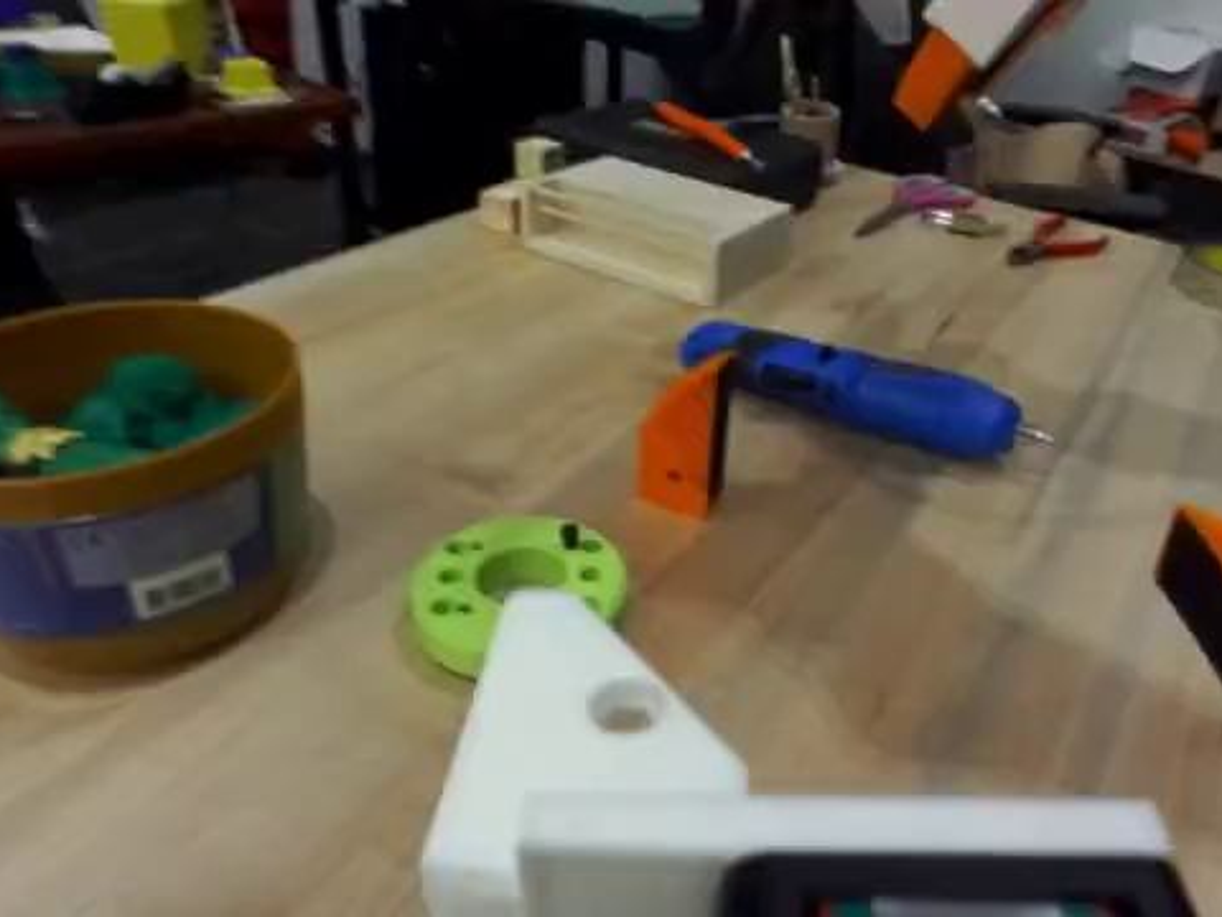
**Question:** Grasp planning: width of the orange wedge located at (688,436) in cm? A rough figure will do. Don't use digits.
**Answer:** Four centimetres

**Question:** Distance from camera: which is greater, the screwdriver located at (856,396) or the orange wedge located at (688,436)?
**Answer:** The screwdriver

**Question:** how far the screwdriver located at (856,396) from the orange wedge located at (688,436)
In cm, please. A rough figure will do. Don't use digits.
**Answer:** Thirteen centimetres

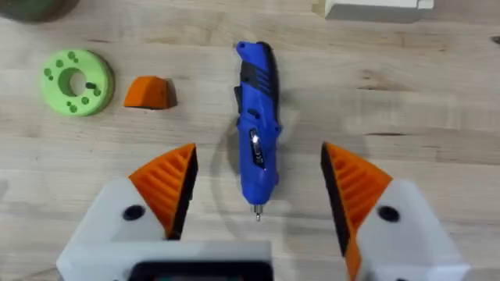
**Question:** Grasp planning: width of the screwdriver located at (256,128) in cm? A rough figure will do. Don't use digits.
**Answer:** Five centimetres

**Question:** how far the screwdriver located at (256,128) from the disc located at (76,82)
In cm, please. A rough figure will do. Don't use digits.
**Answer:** Twenty-six centimetres

